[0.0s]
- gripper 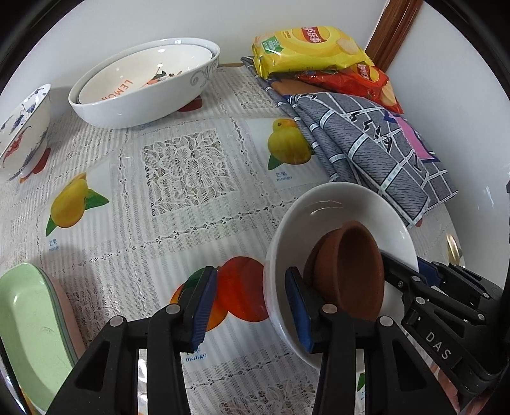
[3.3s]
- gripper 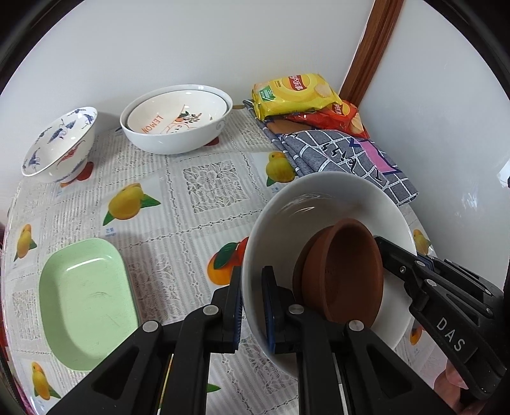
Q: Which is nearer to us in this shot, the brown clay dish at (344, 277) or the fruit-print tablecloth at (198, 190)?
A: brown clay dish
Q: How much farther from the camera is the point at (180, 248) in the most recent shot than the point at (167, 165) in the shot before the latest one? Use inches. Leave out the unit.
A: 2.2
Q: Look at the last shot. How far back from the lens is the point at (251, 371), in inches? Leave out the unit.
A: 6.5
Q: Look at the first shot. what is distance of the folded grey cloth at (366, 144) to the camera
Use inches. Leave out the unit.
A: 5.7
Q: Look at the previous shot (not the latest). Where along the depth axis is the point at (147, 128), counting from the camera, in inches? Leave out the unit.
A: 7.2
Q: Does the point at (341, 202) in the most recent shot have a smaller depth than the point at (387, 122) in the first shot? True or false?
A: True
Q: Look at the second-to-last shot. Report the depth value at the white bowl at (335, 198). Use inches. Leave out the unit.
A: 4.8
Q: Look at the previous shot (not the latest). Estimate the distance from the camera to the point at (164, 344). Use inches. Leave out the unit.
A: 2.2
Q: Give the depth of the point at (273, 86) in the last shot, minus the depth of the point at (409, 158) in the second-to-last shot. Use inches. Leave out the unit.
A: 5.2
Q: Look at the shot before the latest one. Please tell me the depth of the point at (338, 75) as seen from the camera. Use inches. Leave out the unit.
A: 9.0
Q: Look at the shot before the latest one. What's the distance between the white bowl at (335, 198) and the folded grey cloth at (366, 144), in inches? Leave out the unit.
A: 3.1
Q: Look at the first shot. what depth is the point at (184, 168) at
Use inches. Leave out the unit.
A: 6.7
